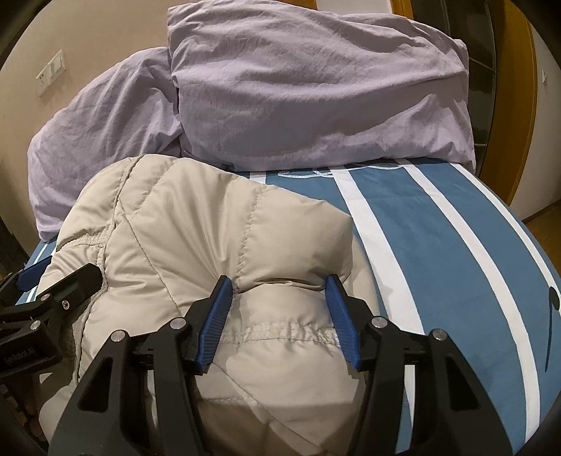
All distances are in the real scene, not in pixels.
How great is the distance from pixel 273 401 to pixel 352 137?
1.108 feet

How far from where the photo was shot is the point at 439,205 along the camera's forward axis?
0.781 ft

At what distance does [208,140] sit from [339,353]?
0.341 metres

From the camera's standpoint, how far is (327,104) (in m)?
0.271

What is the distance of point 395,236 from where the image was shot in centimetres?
21.2

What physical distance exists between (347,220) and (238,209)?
64mm

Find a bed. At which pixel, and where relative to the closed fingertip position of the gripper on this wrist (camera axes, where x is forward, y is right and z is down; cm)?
(438, 224), offset (8.4, 19.1, -4.0)

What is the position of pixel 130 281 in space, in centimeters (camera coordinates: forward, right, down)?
(10.1, -8.6, 3.1)

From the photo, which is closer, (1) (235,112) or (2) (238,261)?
(2) (238,261)

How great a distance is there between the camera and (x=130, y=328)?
83 mm

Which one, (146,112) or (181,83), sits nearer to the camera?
(181,83)

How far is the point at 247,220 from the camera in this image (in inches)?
4.91

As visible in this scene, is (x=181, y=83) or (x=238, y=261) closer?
(x=238, y=261)

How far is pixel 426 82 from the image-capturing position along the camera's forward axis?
10.29 inches

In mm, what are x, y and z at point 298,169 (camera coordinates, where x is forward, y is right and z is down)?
(349, 31, -96)

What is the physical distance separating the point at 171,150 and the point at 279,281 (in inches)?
14.22

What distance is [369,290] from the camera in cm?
11.6

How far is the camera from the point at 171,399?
38 millimetres
